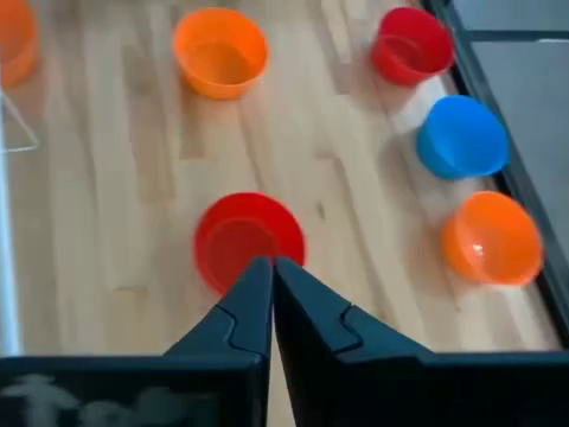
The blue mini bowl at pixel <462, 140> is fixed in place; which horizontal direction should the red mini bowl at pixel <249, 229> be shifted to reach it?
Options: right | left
right
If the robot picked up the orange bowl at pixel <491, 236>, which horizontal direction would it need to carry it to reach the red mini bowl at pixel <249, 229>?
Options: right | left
left
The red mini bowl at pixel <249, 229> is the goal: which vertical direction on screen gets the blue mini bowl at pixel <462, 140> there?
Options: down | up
down
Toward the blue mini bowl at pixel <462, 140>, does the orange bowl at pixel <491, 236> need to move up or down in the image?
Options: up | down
up
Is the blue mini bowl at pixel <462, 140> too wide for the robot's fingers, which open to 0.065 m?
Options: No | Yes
Yes
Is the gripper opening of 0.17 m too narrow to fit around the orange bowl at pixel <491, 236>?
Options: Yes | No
No
